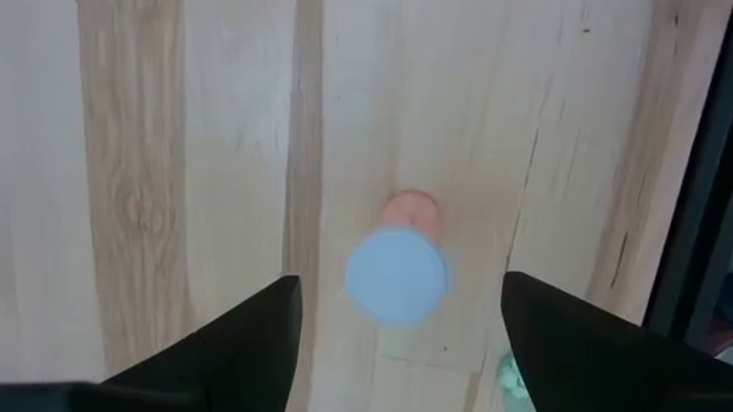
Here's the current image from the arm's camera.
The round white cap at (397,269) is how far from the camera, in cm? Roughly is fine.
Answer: 11 centimeters
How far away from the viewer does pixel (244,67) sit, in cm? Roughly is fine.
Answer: 18 centimeters
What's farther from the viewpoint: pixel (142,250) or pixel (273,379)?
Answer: pixel (142,250)
